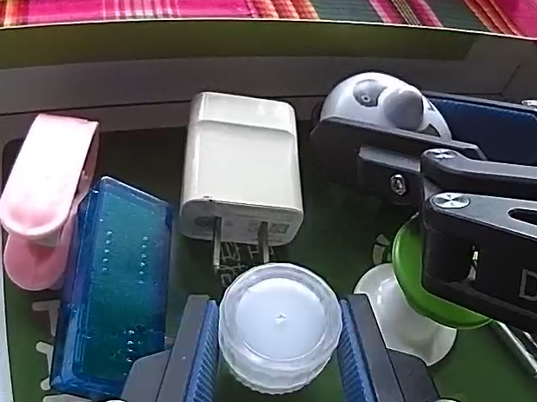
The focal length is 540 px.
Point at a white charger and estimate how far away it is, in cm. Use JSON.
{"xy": [242, 192], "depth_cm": 14.1}
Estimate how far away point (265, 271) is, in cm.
12.4
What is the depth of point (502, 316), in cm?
8.6
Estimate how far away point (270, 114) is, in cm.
16.1
